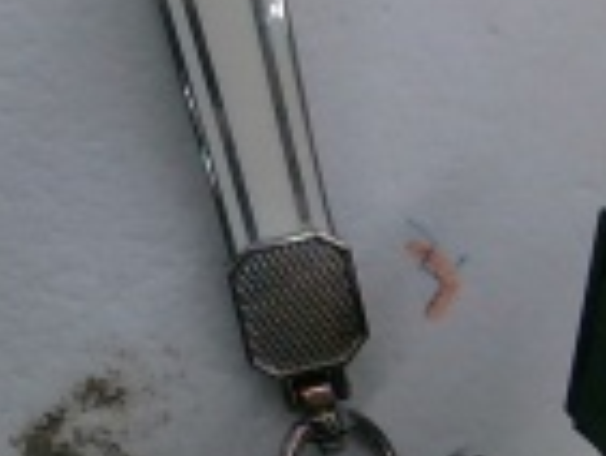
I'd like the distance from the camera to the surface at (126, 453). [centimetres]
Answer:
13.1
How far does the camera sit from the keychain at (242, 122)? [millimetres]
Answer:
125
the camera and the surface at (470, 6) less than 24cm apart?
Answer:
Yes
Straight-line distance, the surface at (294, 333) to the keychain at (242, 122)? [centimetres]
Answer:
2.9
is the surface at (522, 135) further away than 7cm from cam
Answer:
Yes
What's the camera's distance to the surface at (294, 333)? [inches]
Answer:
5.0
